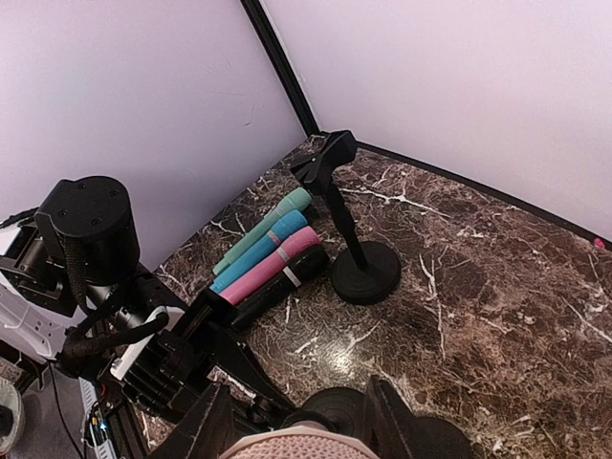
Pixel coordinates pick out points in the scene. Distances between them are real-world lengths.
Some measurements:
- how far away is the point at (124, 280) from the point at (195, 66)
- around 58.8 centimetres
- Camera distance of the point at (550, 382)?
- around 27.9 centimetres
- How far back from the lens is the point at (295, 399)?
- around 8.1 centimetres
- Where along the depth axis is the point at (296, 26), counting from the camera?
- around 61.2 centimetres
